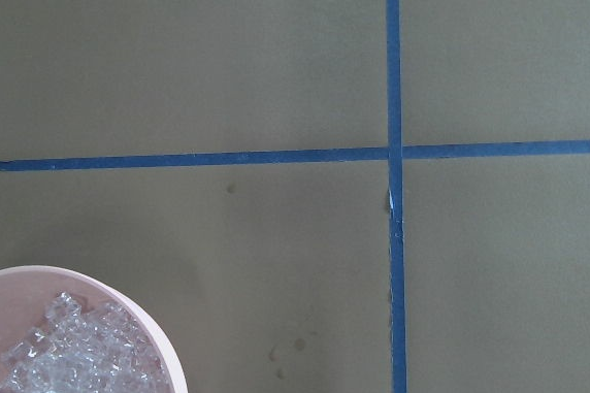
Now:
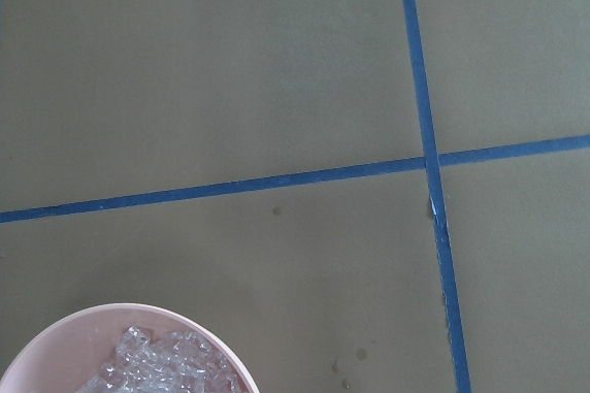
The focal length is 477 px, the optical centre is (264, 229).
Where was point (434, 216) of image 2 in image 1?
[391, 209]
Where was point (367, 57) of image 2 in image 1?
[342, 37]
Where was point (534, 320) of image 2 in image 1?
[480, 327]
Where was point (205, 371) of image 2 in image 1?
[134, 346]
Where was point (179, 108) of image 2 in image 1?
[144, 72]
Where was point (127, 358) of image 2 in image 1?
[56, 324]
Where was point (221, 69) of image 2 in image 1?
[190, 35]
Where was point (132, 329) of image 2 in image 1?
[64, 295]
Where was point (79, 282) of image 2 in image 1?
[23, 242]
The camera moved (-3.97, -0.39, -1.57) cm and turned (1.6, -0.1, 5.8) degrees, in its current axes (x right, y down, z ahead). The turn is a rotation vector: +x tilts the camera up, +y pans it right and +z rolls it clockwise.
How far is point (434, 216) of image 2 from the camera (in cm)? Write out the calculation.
In image 1: (391, 209)
Lens distortion: small
Corrected for the turn = (391, 209) rotated by (-1.6, 0.1, -5.8) degrees = (390, 210)
Parallax in x = 390 - 434 = -44 px
Pixels from centre = 390 - 264 = 126 px
Depth = (focal length * move right - pixels from centre * move ahead) / parallax = (477 * (-3.97) - 126 * (-1.57)) / (-44) = (-1893.69 - (-197.82)) / (-44) = -1695.87 / (-44) = 38.5 cm
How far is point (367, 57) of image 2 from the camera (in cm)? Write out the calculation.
In image 1: (342, 37)
Lens distortion: small
Corrected for the turn = (342, 37) rotated by (-1.6, 0.1, -5.8) degrees = (323, 45)
Parallax in x = 323 - 367 = -44 px
Pixels from centre = 323 - 264 = 59 px
Depth = (focal length * move right - pixels from centre * move ahead) / parallax = (477 * (-3.97) - 59 * (-1.57)) / (-44) = (-1893.69 - (-92.63)) / (-44) = -1801.06 / (-44) = 40.9 cm
